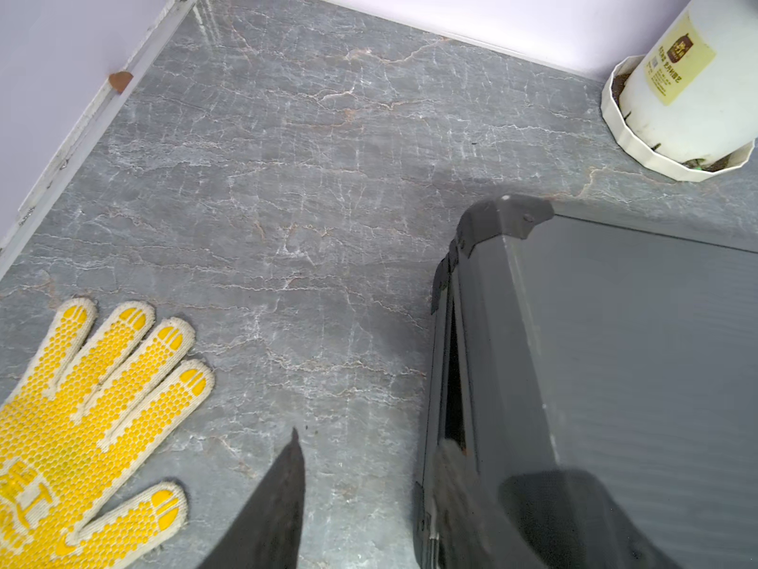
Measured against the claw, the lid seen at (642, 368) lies right.
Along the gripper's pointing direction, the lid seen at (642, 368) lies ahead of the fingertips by 5 centimetres.
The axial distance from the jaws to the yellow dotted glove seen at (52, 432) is 9 centimetres.
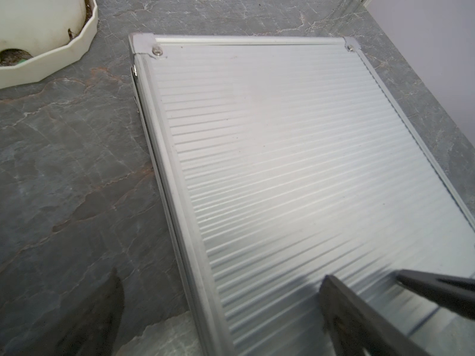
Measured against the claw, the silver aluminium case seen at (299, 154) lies right.
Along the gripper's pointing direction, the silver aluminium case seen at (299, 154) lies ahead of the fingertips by 5 centimetres.
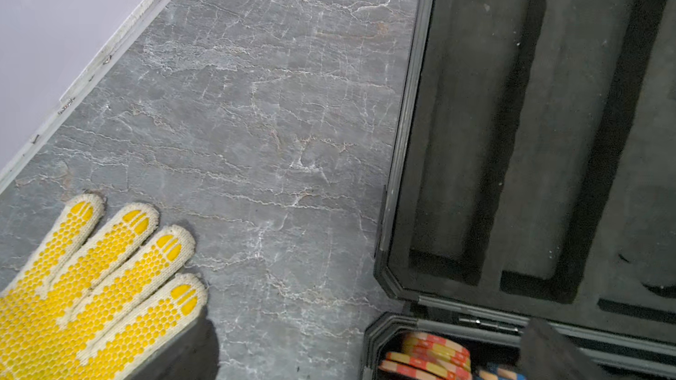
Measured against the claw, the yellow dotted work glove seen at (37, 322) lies left.
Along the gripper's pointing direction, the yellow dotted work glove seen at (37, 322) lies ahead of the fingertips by 8 centimetres.
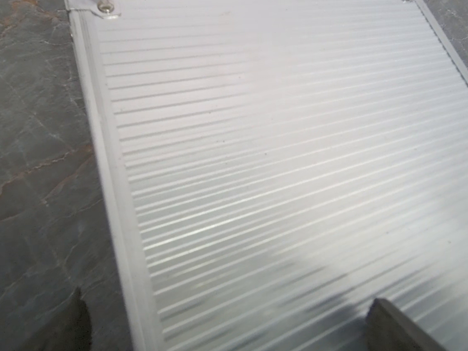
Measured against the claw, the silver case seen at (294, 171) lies right.
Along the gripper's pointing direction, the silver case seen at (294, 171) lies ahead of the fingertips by 4 centimetres.
